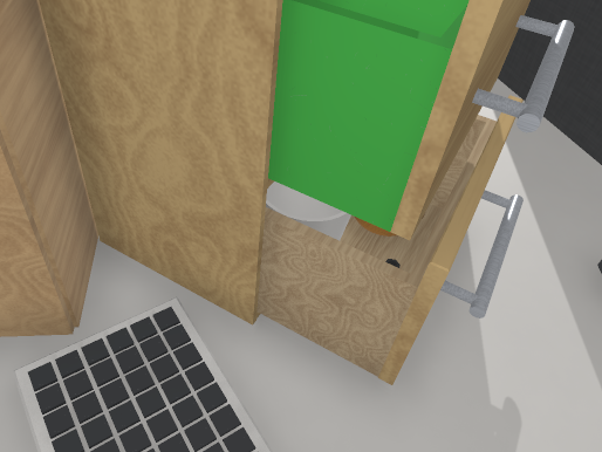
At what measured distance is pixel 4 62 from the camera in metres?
0.260

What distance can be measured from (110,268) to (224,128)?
217 millimetres

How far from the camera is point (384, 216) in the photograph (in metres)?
0.293

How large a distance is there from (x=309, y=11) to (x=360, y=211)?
0.116 meters

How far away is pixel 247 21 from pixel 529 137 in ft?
1.732

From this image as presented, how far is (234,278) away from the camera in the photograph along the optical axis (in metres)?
0.392

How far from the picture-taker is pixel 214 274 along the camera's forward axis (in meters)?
0.403

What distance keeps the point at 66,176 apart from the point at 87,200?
6.3cm

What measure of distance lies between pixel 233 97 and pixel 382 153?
0.088 m

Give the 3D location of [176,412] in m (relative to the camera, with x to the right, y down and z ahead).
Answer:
(-0.086, 0.128, 0.348)

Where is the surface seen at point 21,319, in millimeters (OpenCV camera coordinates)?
(-211, 70, 375)

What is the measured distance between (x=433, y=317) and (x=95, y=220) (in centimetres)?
31.2

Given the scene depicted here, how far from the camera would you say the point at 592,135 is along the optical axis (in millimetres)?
731

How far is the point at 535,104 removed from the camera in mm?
266

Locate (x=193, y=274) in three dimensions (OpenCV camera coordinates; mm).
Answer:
(-90, 40, 419)

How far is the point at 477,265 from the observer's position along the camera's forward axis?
49.8cm

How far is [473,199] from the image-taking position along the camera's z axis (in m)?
0.339

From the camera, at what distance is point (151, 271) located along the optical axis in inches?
17.69
